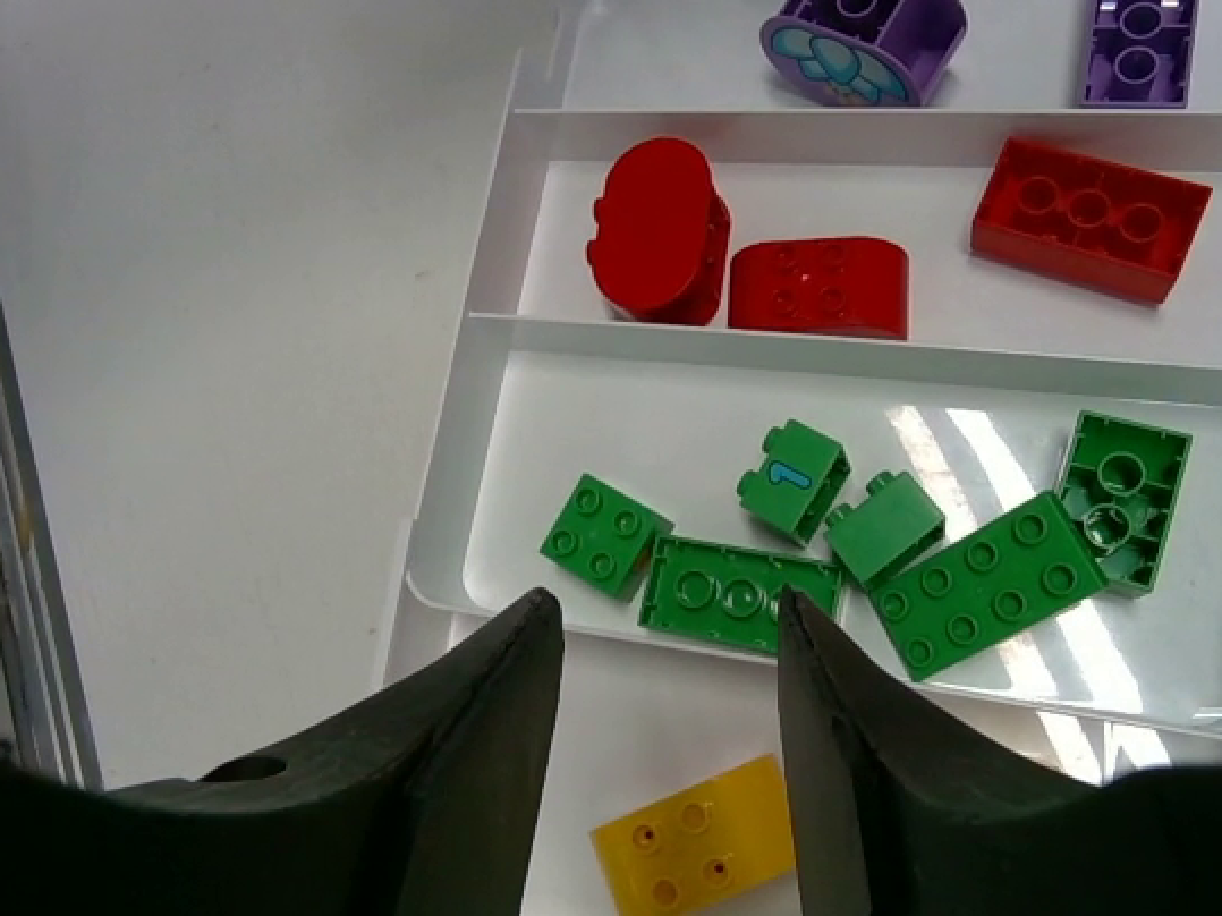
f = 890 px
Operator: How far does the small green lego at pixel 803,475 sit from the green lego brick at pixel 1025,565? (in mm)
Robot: approx 69 millimetres
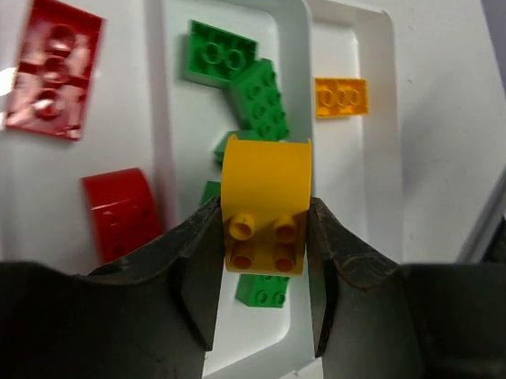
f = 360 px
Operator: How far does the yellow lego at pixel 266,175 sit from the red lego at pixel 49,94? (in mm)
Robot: approx 119 millimetres
